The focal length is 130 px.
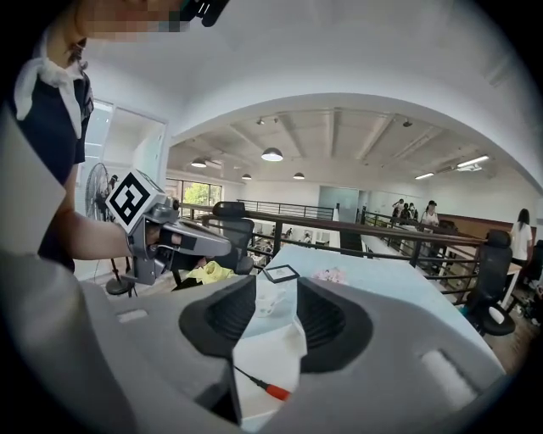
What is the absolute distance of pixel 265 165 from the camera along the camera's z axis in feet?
19.214

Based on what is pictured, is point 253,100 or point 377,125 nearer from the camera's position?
point 253,100

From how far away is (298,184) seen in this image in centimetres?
575.0

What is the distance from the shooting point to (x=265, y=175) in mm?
5929

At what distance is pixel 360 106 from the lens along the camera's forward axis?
2.990ft

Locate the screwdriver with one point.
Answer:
(265, 387)

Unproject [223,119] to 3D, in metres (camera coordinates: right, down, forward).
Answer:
(-0.669, -1.237, 1.417)

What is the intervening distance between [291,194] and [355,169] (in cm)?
316.5

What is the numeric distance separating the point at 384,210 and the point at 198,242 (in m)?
6.856

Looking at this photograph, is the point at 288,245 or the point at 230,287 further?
the point at 288,245

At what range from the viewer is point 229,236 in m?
1.184

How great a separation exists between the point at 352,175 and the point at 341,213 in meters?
1.851

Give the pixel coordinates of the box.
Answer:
[271, 352]

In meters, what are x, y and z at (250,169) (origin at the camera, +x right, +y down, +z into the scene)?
(-1.111, -2.098, 5.881)

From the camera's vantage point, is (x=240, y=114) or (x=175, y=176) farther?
(x=175, y=176)

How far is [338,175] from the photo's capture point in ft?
17.459

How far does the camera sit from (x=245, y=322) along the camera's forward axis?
8.5cm

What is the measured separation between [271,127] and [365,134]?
10.167 feet

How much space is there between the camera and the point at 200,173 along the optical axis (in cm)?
494.4
